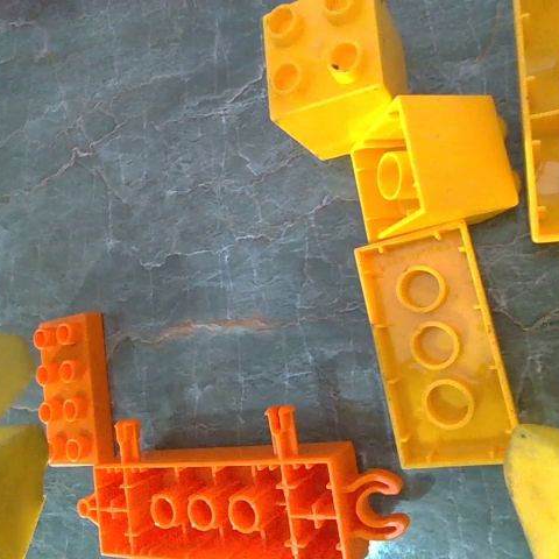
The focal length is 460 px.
is the orange flat brick @ (76, 388) more right than the gripper fingers
No.
is the upside-down orange strip @ (236, 507) more right than the gripper fingers
No.
What's the remaining forward stroke to the upside-down orange strip @ (236, 507) in centimeters?
2.6 cm ahead.
